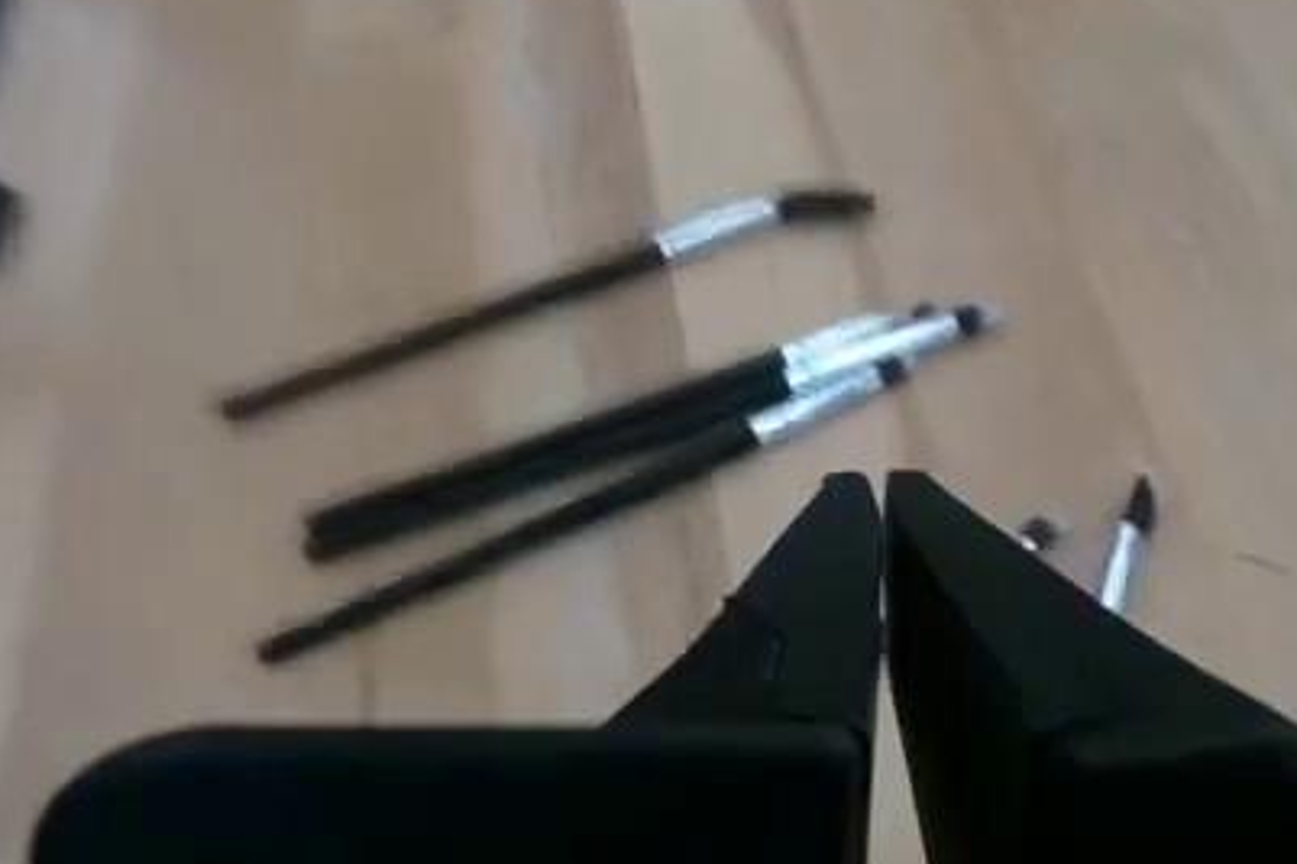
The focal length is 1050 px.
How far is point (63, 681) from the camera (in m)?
0.20
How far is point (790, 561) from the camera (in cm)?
8.1
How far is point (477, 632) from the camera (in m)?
0.20
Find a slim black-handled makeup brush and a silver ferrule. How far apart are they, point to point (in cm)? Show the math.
Slim black-handled makeup brush: pixel (768, 428), depth ≈ 22.1 cm
Silver ferrule: pixel (739, 218), depth ≈ 25.4 cm
Difference in the image plane ≈ 4.8 cm
Depth difference = 25.4 − 22.1 = 3.3 cm
Straight-line distance = √(difference in the image plane² + depth difference²) = √(4.8² + 3.3²) = 5.8 cm
